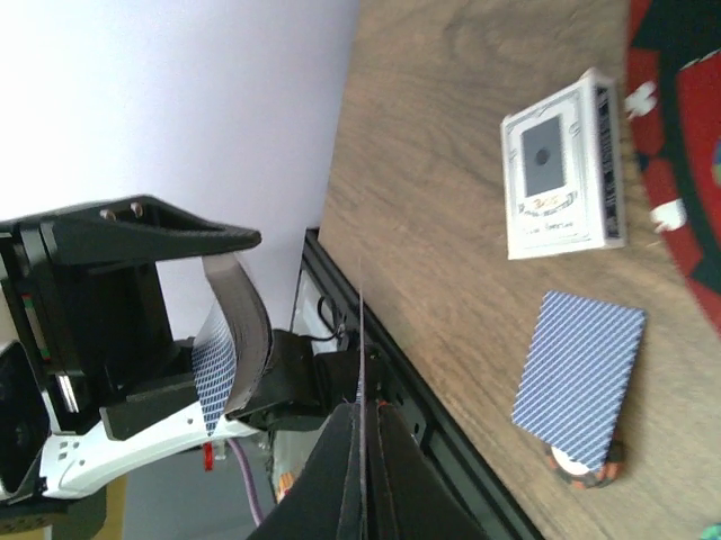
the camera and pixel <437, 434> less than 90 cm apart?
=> Yes.
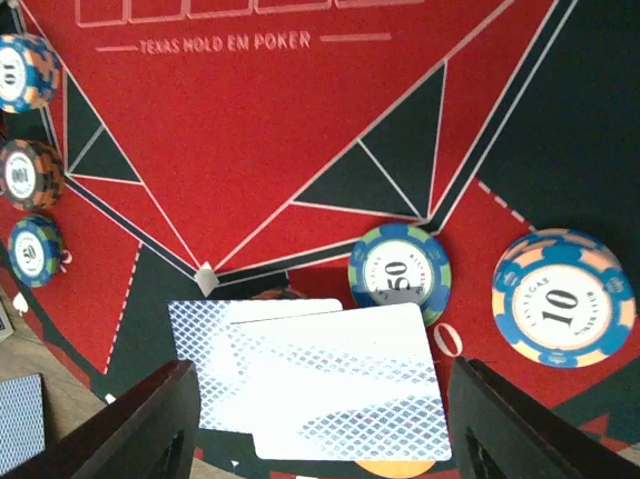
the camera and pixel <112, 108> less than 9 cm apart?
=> No.
